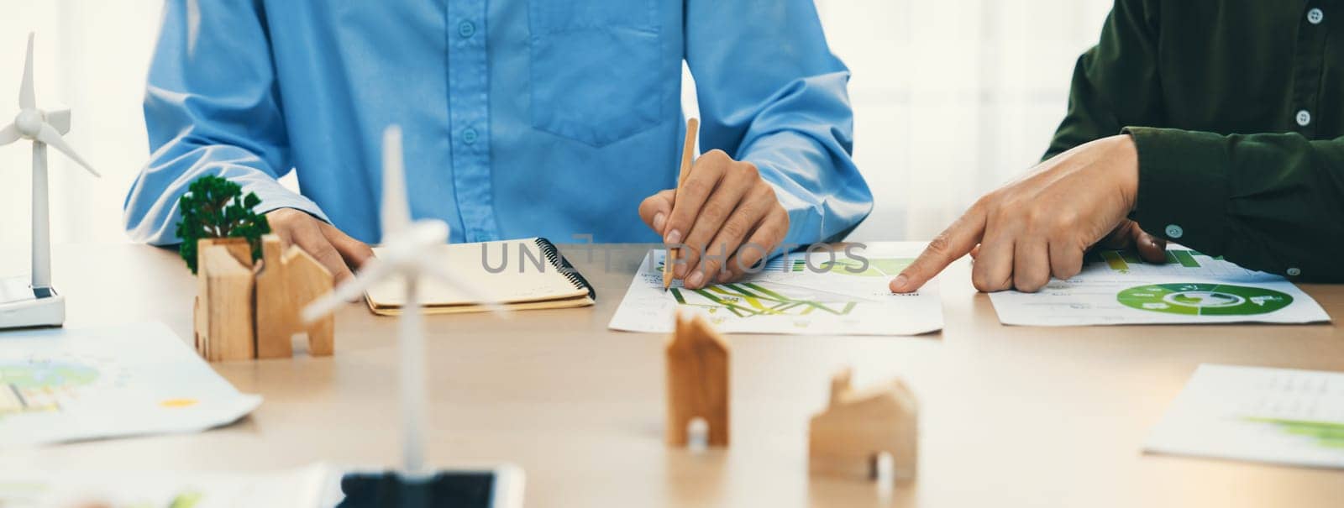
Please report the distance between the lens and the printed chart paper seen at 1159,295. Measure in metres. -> About 1.299 metres
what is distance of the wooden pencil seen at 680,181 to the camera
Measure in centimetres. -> About 134.9 centimetres
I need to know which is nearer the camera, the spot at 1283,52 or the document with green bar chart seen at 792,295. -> The document with green bar chart seen at 792,295
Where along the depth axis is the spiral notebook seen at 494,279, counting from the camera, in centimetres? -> About 135.5 centimetres
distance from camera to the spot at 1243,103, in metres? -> About 1.631 metres
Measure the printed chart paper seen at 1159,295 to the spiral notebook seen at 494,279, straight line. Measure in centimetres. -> About 47.5 centimetres
